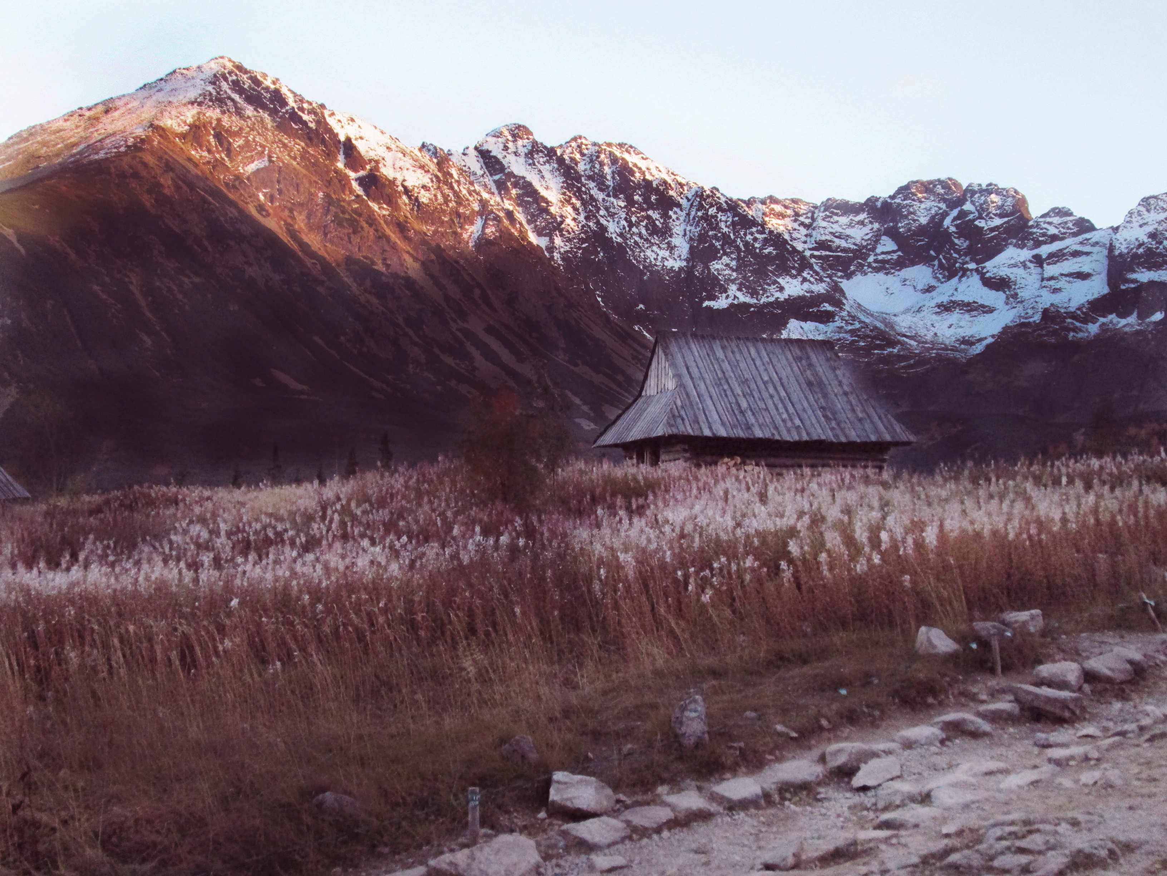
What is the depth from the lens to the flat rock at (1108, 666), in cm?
638.7
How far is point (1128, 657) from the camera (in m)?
6.58
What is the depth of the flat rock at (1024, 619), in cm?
710.2
